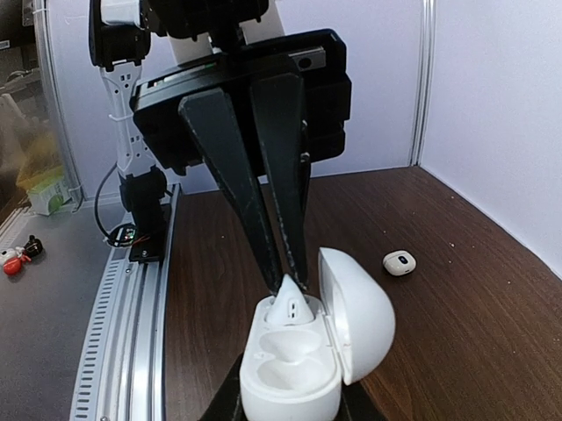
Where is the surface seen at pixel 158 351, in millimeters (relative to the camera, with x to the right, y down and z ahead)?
(-170, 192, 344)

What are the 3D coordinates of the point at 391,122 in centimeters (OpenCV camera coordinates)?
(31.8, -26.0, 83.4)

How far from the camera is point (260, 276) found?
1.558 ft

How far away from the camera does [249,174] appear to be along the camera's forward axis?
99mm

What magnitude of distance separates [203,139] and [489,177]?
0.73 m

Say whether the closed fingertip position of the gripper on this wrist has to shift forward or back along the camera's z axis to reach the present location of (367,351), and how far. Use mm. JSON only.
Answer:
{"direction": "back", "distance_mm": 21}

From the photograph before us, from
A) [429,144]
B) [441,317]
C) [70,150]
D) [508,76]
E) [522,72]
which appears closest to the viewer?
[441,317]

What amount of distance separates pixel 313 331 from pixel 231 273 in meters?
0.42

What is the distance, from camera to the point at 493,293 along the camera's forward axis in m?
0.40

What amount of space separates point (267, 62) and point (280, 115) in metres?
0.03

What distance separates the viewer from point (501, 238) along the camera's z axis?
0.53 metres

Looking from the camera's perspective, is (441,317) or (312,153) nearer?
(312,153)

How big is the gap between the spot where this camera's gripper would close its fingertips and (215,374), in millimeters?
289

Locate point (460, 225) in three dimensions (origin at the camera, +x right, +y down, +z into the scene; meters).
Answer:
(0.382, 0.037, 0.573)

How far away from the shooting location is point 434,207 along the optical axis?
0.64 m

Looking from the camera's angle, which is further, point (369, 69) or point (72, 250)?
point (369, 69)

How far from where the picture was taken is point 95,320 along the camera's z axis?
0.38 meters

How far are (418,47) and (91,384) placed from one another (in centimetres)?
105.6

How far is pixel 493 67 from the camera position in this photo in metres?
0.53

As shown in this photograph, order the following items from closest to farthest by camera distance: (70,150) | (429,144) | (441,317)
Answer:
(441,317) < (70,150) < (429,144)

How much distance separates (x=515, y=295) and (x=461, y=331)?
0.489ft

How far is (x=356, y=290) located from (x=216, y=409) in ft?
0.16

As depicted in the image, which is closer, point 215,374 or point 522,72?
point 215,374

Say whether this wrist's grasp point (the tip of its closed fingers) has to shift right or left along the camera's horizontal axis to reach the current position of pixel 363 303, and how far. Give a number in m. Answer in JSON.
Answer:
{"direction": "right", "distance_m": 0.020}

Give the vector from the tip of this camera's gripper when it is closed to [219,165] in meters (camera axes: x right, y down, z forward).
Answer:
(-0.024, -0.069, 0.008)

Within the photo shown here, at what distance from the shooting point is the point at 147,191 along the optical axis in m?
0.50

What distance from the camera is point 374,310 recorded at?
76 millimetres
